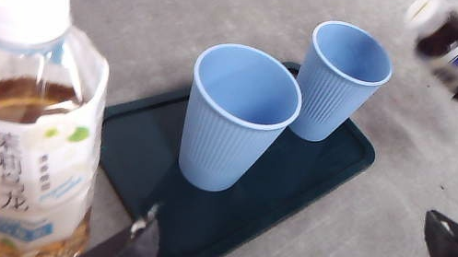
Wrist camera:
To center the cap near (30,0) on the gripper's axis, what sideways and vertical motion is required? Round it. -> Left by 0.09 m and up by 0.06 m.
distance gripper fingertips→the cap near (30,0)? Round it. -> About 0.12 m.
